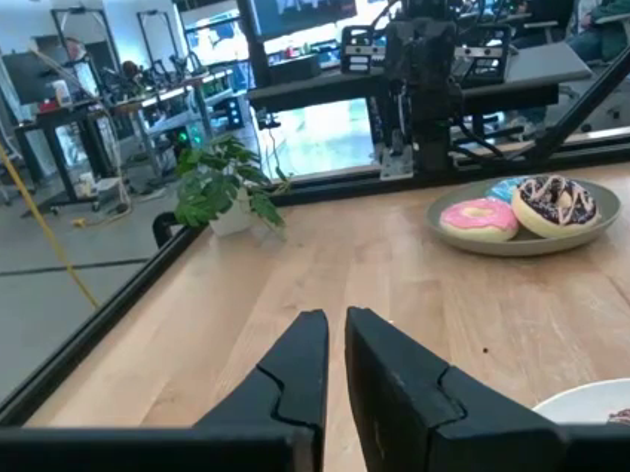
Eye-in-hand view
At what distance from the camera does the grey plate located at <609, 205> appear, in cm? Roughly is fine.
Around 49 cm.
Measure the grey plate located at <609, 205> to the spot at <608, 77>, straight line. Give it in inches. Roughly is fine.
Around 8 in.
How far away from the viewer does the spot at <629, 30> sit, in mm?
Around 2377 mm.
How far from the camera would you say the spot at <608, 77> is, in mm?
Around 606 mm.
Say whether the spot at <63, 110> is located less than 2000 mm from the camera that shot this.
Nope.
